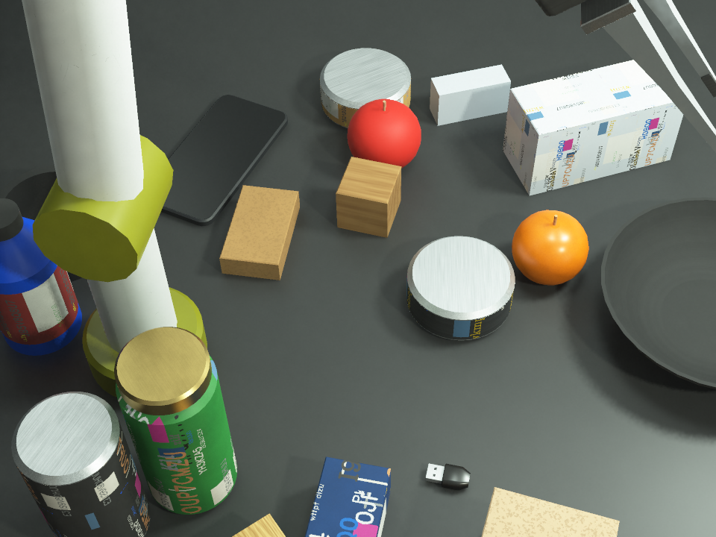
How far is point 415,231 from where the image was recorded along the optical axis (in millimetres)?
915

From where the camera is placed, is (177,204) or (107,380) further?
(177,204)

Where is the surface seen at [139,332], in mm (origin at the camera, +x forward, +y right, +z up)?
(771, -158, -46)

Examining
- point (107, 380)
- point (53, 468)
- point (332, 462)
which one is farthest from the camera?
point (107, 380)

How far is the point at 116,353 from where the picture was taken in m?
0.797

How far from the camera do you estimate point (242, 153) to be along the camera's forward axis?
0.967m

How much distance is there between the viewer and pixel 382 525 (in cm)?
74.1

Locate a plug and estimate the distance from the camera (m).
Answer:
(448,476), 0.757 m

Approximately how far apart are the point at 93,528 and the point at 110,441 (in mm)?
72

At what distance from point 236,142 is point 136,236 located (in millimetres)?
318

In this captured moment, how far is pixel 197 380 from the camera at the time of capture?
2.127 feet

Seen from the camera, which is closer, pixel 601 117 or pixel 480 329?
pixel 480 329

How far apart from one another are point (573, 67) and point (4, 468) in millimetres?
640

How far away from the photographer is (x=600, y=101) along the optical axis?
905mm

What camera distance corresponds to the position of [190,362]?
65.7 cm

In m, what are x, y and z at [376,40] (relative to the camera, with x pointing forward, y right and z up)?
(1.078, 0.018, 0.230)

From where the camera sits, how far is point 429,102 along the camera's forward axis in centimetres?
100.6

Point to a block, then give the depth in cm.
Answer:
(469, 95), 97.8 cm

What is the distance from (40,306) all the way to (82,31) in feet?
0.981
